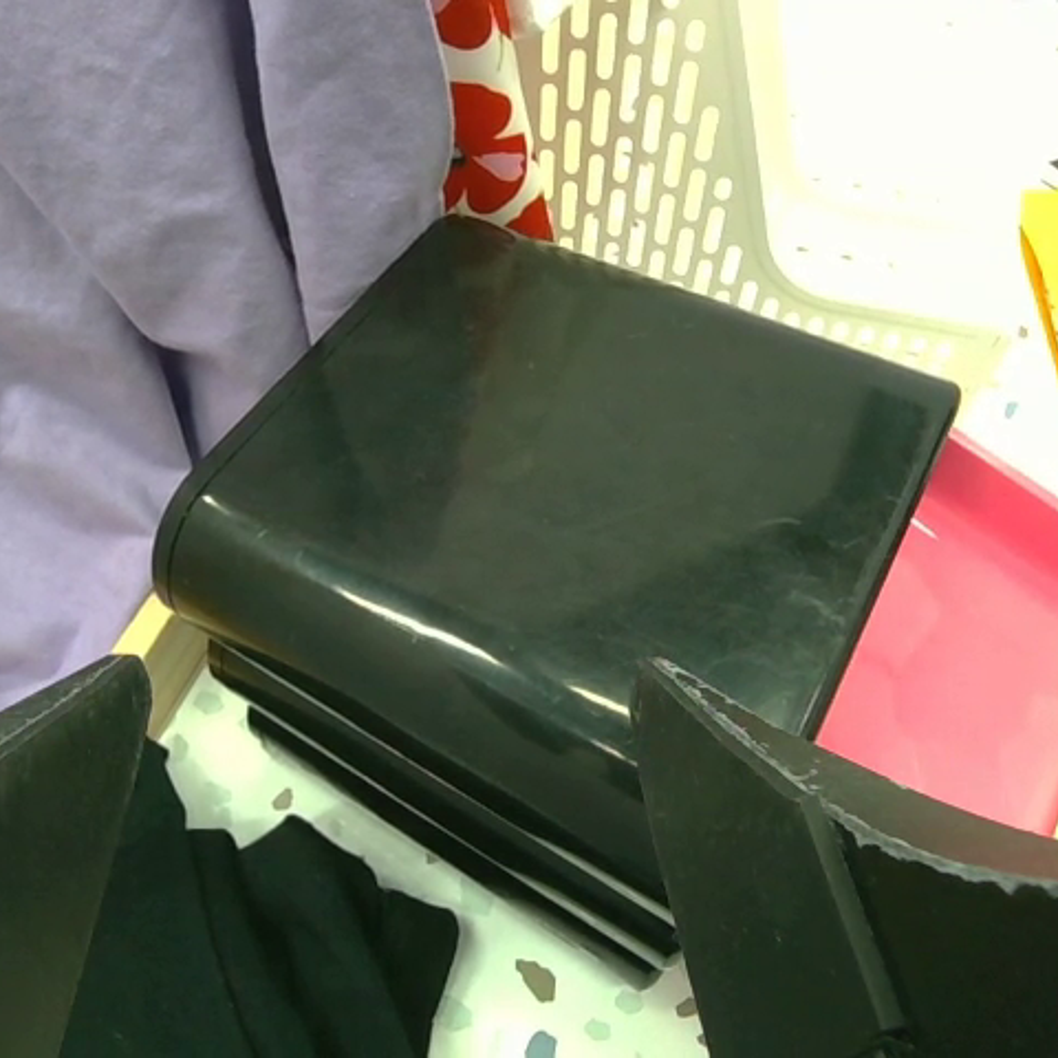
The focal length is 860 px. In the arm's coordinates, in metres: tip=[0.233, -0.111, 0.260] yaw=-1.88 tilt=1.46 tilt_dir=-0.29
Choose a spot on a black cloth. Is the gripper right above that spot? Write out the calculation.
Black cloth: at (267, 948)
Where the gripper would land: (471, 945)
Error right in the picture ≈ -0.068 m
Error up in the picture ≈ -0.011 m
Picture right, in the arm's axes = (cos(yaw), sin(yaw)) = (cos(-1.88), sin(-1.88)) = (-0.304, -0.953)
Picture up, in the arm's axes = (-sin(yaw), cos(yaw)) = (0.953, -0.304)
Move = error right × picture right + error up × picture up = -0.068 × (-0.304, -0.953) + (-0.011) × (0.953, -0.304) = (0.010, 0.068) m
Goal = tip + move = (0.233, -0.111) + (0.010, 0.068) = (0.243, -0.043) m
Length of the move = √(0.010² + 0.068²) = 0.069 m
Lined up (within 0.02 m)? 0.069 ≥ 0.02, so no
